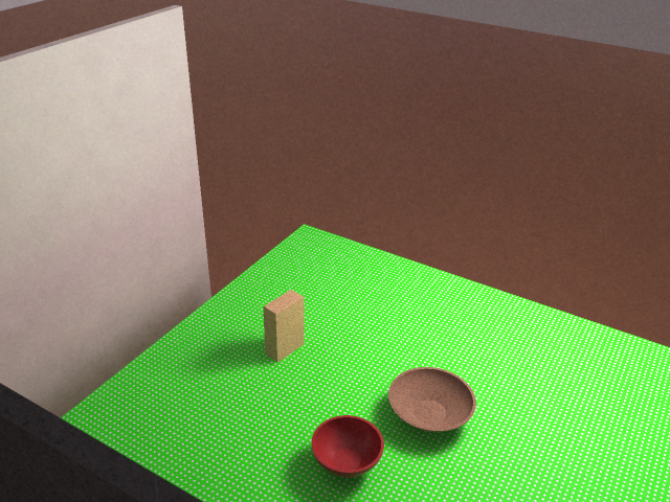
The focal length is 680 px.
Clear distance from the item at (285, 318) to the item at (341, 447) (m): 0.180 m
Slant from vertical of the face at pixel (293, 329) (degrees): 0°
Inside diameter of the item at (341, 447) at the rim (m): 0.094 m
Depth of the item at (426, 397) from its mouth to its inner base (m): 0.032 m
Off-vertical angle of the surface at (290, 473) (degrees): 90°
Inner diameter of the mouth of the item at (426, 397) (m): 0.124 m
